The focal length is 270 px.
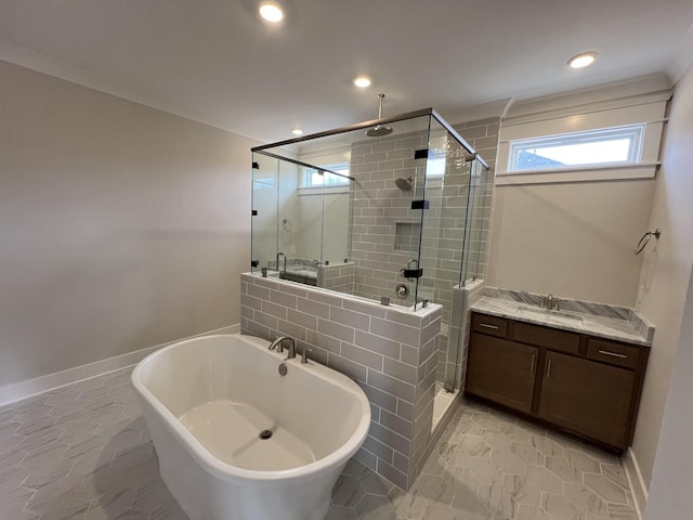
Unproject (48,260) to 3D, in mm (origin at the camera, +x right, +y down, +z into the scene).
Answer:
(-2466, 4, 2258)

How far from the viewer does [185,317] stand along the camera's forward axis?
10.5 feet

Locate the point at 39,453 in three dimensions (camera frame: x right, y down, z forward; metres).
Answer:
(-1.98, 1.24, 1.76)

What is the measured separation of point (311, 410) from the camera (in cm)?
176

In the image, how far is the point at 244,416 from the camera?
203cm

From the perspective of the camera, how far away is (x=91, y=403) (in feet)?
7.36

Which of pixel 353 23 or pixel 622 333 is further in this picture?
pixel 622 333

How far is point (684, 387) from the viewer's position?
566mm

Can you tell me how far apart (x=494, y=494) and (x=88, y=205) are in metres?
3.76

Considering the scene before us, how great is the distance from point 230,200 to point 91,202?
4.36 ft

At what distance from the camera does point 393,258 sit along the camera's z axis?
2.64 metres

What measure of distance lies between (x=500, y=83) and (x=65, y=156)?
358 centimetres

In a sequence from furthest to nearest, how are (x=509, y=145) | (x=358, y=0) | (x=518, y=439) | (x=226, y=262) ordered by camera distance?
(x=226, y=262)
(x=509, y=145)
(x=518, y=439)
(x=358, y=0)

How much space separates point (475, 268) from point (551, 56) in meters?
1.73

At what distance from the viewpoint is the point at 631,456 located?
177 cm

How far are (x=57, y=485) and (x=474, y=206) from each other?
355 cm

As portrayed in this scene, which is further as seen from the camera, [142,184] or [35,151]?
[142,184]

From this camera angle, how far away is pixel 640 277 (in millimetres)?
2088

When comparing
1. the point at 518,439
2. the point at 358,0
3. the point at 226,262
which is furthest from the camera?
the point at 226,262

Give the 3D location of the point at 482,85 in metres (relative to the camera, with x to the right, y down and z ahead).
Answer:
(1.07, -1.38, 2.16)

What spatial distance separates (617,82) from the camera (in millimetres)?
2045

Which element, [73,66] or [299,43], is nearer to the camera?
[299,43]

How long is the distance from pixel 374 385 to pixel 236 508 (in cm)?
89
